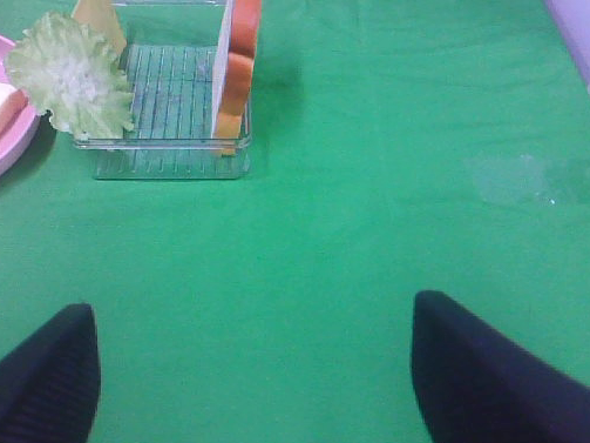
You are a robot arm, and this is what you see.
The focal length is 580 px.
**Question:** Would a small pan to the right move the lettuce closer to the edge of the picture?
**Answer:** yes

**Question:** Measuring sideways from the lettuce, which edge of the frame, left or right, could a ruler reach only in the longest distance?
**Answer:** right

